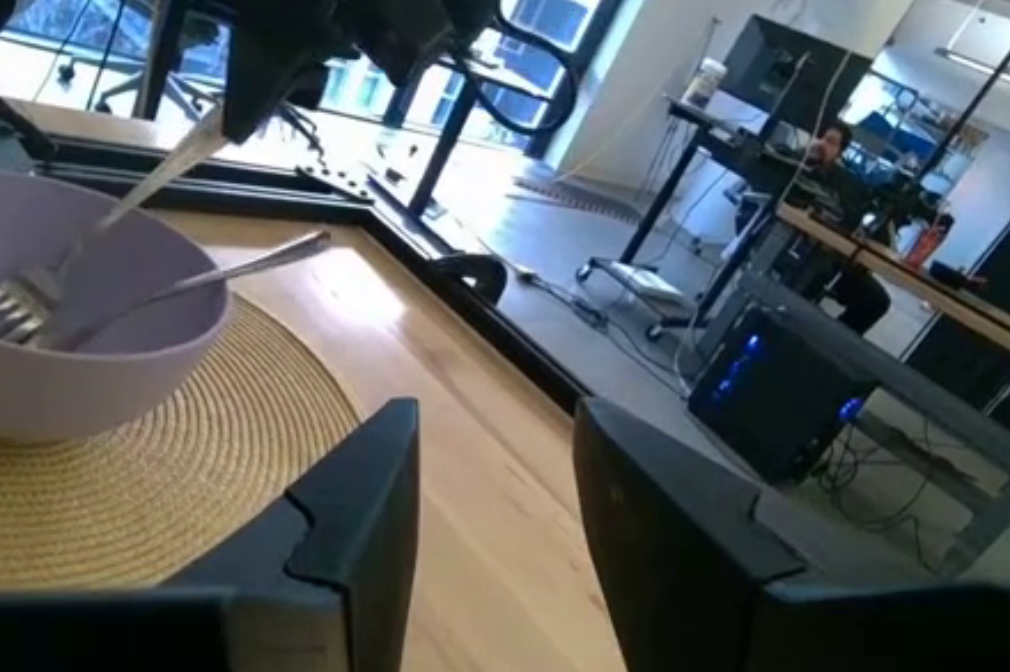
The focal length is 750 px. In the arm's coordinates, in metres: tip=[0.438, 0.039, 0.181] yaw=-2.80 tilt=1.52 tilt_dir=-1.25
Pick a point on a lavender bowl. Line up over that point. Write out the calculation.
Lavender bowl: pixel (33, 384)
Where the gripper would land: below the image
Offset right in the image: about -0.119 m
Offset up in the image: about 0.135 m
Image right, in the arm's axes = (cos(yaw), sin(yaw)) = (cos(-2.80), sin(-2.80)) = (-0.942, -0.335)
Image up, in the arm's axes = (-sin(yaw), cos(yaw)) = (0.335, -0.942)
Move = offset right * image right + offset up * image up = -0.119 * (-0.942, -0.335) + 0.135 * (0.335, -0.942) = (0.157, -0.087) m
New position = tip + move = (0.438, 0.039) + (0.157, -0.087) = (0.595, -0.048) m
Distance to move = sqrt(0.157^2 + (-0.087)^2) = 0.179 m
Lined up already (within 0.02 m)? 0.179 >= 0.02, so no
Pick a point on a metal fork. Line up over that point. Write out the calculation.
Metal fork: pixel (24, 301)
Where the gripper would land: below the image
Offset right in the image: about -0.171 m
Offset up in the image: about 0.241 m
Image right, in the arm's axes = (cos(yaw), sin(yaw)) = (cos(-2.80), sin(-2.80)) = (-0.942, -0.335)
Image up, in the arm's axes = (-sin(yaw), cos(yaw)) = (0.335, -0.942)
Move = offset right * image right + offset up * image up = -0.171 * (-0.942, -0.335) + 0.241 * (0.335, -0.942) = (0.242, -0.170) m
New position = tip + move = (0.438, 0.039) + (0.242, -0.170) = (0.680, -0.131) m
Distance to move = sqrt(0.242^2 + (-0.170)^2) = 0.296 m
Lined up already (within 0.02 m)? 0.296 >= 0.02, so no
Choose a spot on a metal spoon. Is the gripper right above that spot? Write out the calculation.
Metal spoon: pixel (239, 269)
Where the gripper would land: below the image
Offset right in the image: about -0.074 m
Offset up in the image: about 0.233 m
Image right, in the arm's axes = (cos(yaw), sin(yaw)) = (cos(-2.80), sin(-2.80)) = (-0.942, -0.335)
Image up, in the arm's axes = (-sin(yaw), cos(yaw)) = (0.335, -0.942)
Move = offset right * image right + offset up * image up = -0.074 * (-0.942, -0.335) + 0.233 * (0.335, -0.942) = (0.148, -0.195) m
New position = tip + move = (0.438, 0.039) + (0.148, -0.195) = (0.586, -0.156) m
Distance to move = sqrt(0.148^2 + (-0.195)^2) = 0.245 m
Lined up (within 0.02 m)? 0.245 >= 0.02, so no
